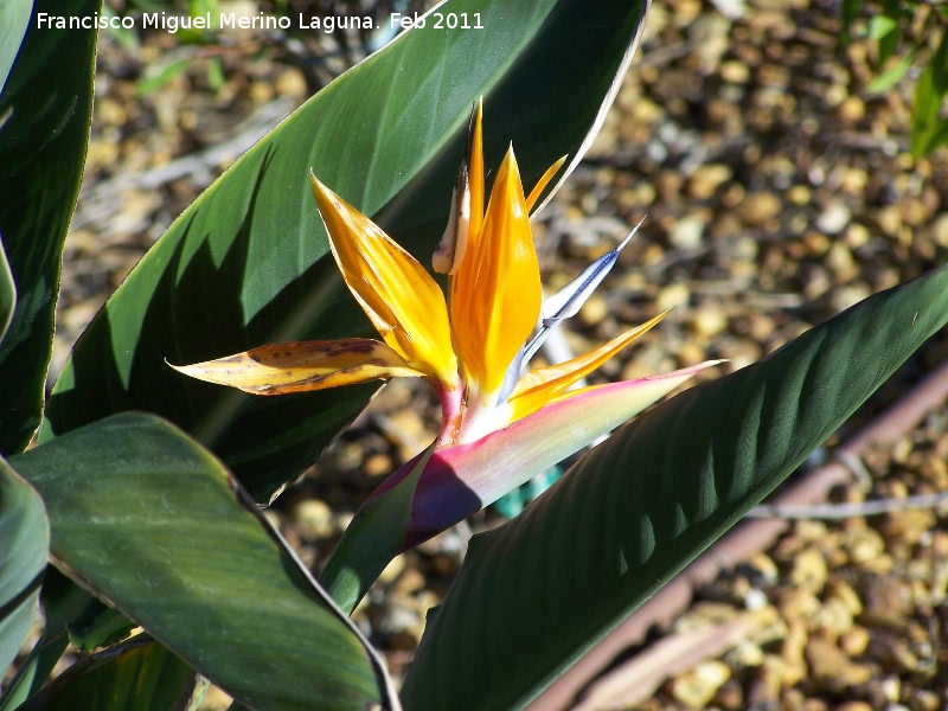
The distance between the lens and the spot at pixel column 236, row 563 is 46.3 cm.
The distance between the lens and the bird of paradise flower seen at column 461, row 344 is 54.8 cm.
The distance between the lens and the orange petal seen at column 302, row 366 is 53.8 cm.
The distance between the lens and the spot at pixel column 729, row 476 is 51.2 cm.
The distance between the lens and the spot at pixel column 335, row 159 is 63.0 cm.
The distance between the lens and the spot at pixel column 72, row 74 is 60.1 cm.
